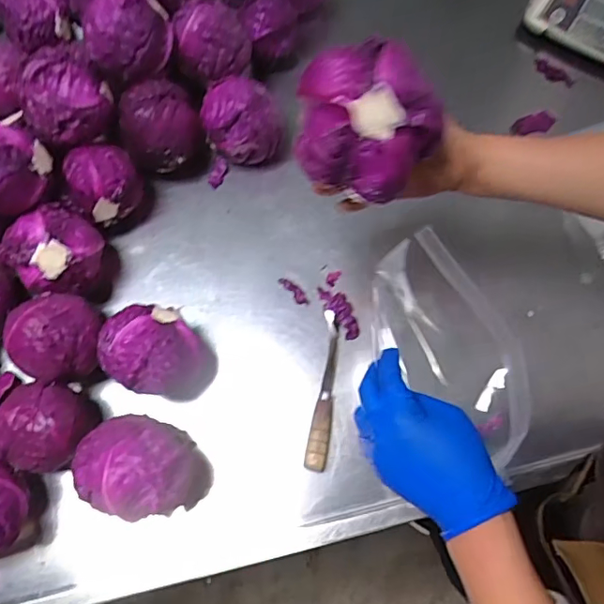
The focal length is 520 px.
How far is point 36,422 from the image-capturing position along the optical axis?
59.0 centimetres

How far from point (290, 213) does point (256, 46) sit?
0.837 feet

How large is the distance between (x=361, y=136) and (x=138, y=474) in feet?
1.318

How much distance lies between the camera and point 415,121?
0.416m

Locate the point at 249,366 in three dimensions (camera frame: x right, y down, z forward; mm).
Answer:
(-72, 88, 719)

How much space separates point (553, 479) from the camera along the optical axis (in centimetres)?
59.3

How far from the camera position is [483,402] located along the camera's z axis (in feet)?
2.186

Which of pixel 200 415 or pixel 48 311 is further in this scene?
pixel 200 415

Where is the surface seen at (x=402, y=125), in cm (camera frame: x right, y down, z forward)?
(8.0, -14.0, 41.3)

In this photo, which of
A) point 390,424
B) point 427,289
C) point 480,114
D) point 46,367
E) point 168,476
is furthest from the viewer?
point 480,114

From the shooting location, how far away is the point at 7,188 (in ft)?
2.059

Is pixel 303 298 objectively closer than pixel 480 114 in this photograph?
Yes

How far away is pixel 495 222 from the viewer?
0.812 meters

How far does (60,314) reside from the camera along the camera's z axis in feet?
2.053

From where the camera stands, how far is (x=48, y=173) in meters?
0.659

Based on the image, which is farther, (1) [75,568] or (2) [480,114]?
(2) [480,114]

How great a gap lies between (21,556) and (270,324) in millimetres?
416

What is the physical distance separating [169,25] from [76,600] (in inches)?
29.09

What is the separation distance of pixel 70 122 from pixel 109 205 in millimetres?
113

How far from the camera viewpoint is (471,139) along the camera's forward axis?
51.2 cm

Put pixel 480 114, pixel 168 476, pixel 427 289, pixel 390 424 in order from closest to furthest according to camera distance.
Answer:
1. pixel 390 424
2. pixel 168 476
3. pixel 427 289
4. pixel 480 114

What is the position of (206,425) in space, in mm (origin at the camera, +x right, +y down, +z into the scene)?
(-127, 165, 700)

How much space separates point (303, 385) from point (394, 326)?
150 mm
